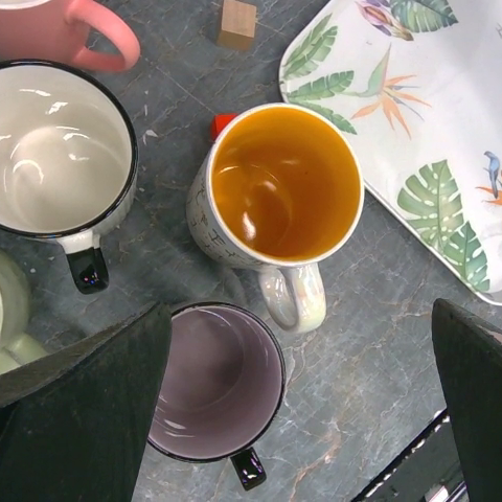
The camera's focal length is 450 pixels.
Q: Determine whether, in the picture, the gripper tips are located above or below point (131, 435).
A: above
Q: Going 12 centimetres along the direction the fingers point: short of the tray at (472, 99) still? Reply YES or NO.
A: YES
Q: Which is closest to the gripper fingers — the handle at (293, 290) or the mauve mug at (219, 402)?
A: handle
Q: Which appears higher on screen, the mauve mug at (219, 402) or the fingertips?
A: the fingertips
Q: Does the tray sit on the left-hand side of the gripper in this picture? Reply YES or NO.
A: NO
